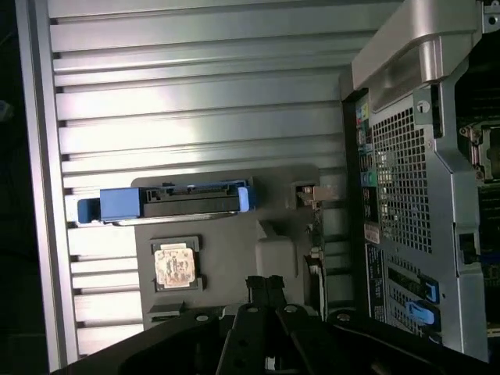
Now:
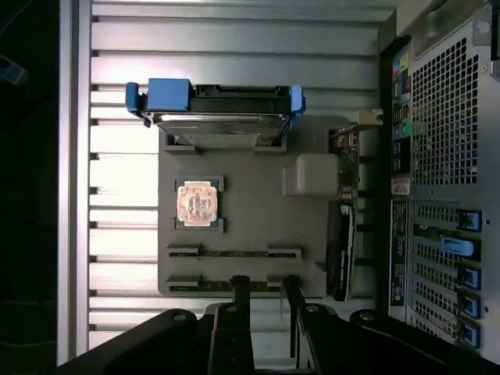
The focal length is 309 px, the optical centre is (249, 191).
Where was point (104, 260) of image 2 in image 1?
[91, 324]
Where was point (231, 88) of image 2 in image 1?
[181, 191]
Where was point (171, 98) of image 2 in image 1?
[122, 208]
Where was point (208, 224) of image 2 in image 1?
[187, 285]
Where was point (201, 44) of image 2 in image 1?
[165, 106]
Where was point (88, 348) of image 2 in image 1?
out of view
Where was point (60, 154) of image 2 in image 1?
[38, 225]
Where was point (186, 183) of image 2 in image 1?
[162, 246]
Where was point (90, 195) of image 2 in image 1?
[71, 263]
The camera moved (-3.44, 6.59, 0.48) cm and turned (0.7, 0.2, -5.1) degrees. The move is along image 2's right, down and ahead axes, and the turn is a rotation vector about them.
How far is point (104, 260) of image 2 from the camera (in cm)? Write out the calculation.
Same point in image 1: (91, 324)
Lens distortion: small
Corrected for the turn = (91, 324) rotated by (-0.7, -0.2, 5.1) degrees = (77, 314)
Disparity in y = 314 − 260 = 54 px
Pixels from centre = 314 − 191 = 123 px
Depth = (focal length × move down − pixels from centre × move ahead) / disparity = (309 × 6.59 − 123 × 0.48) / 54 = (2036.31 − 59.04) / 54 = 1977.27 / 54 = 36.6 cm
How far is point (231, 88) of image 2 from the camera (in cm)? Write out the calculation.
Same point in image 1: (181, 191)
Lens distortion: small
Corrected for the turn = (181, 191) rotated by (-0.7, -0.2, 5.1) degrees = (180, 189)
Disparity in y = 189 − 88 = 101 px
Pixels from centre = 189 − 191 = -2 px
Depth = (focal length × move down − pixels from centre × move ahead) / disparity = (309 × 6.59 − (-2) × 0.48) / 101 = (2036.31 − (-0.96)) / 101 = 2037.27 / 101 = 20.2 cm
